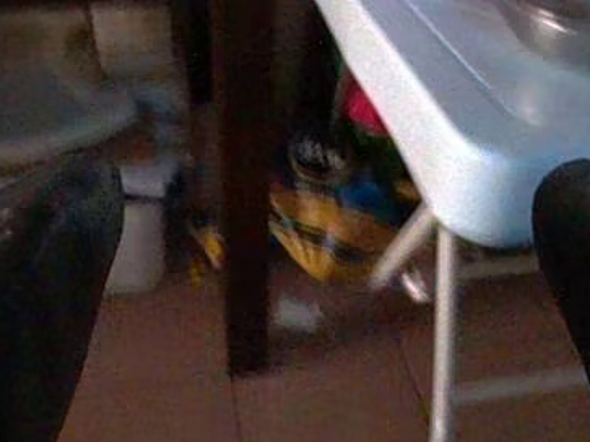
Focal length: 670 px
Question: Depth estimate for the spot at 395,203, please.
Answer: roughly 1000 millimeters

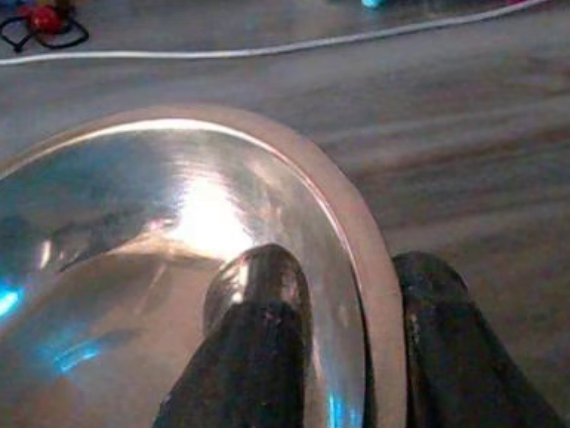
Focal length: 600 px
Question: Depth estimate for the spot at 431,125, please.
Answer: roughly 231 millimeters

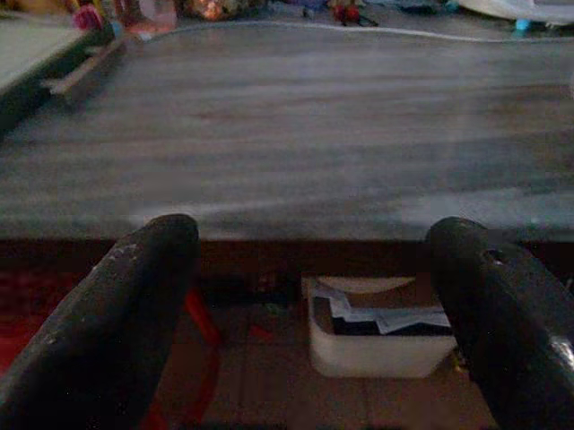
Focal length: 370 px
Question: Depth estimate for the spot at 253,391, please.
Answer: roughly 798 millimeters

